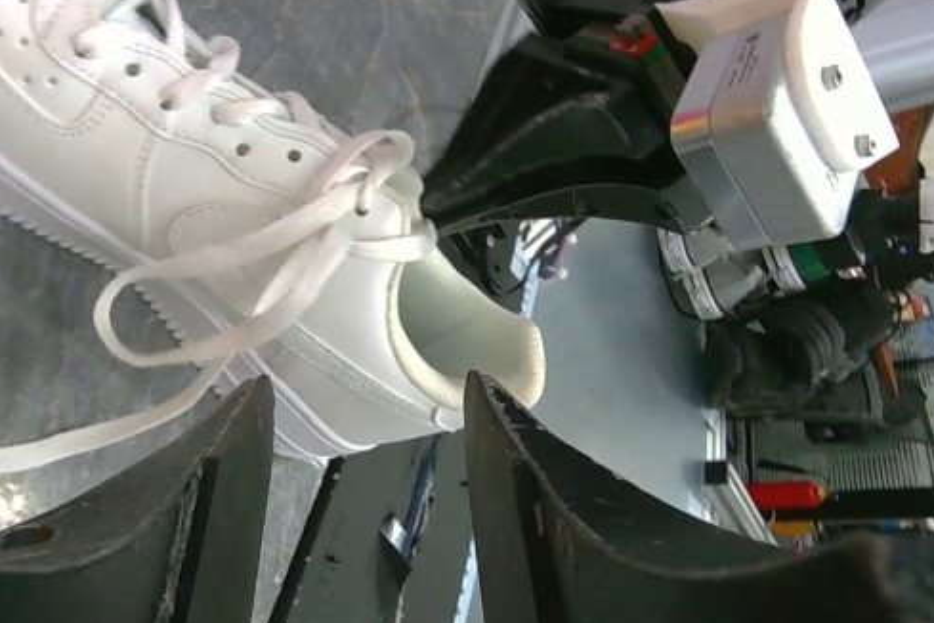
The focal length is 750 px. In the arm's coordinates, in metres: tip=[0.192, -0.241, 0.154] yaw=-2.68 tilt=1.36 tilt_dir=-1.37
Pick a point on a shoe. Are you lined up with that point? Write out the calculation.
Shoe: at (23, 56)
Spot straight below the gripper: (23, 463)
Gap right in the image ≈ -0.044 m
Gap up in the image ≈ 0.101 m
Image right, in the arm's axes = (cos(yaw), sin(yaw)) = (cos(-2.68), sin(-2.68)) = (-0.895, -0.445)
Image up, in the arm's axes = (-sin(yaw), cos(yaw)) = (0.445, -0.895)
Move = gap right × image right + gap up × image up = -0.044 × (-0.895, -0.445) + 0.101 × (0.445, -0.895) = (0.084, -0.071) m
Goal = tip + move = (0.192, -0.241) + (0.084, -0.071) = (0.276, -0.312) m
Length of the move = √(0.084² + (-0.071)²) = 0.110 m
Lined up (within 0.02 m)? 0.110 ≥ 0.02, so no
